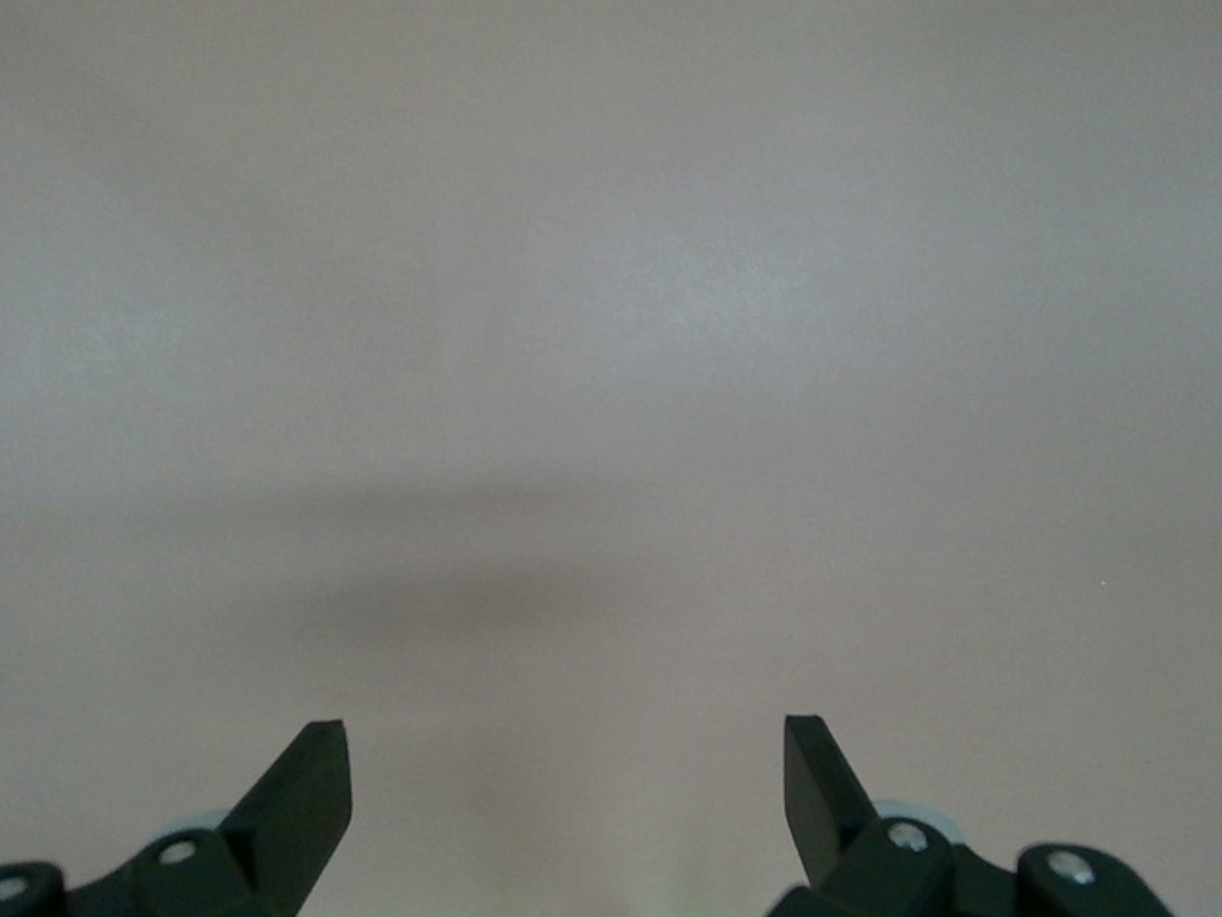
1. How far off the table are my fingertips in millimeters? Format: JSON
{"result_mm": 472}
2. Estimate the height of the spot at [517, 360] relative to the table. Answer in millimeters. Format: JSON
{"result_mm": 0}
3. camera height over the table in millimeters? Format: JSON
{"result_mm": 627}
